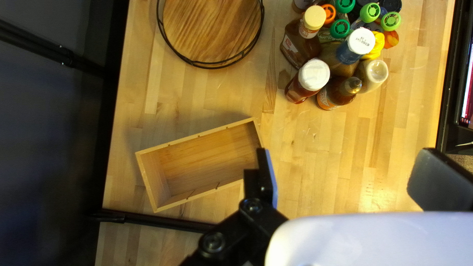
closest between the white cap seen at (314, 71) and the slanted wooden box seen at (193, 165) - The white cap.
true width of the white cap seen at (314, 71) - 0.058m.
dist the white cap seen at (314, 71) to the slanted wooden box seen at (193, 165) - 0.340m.
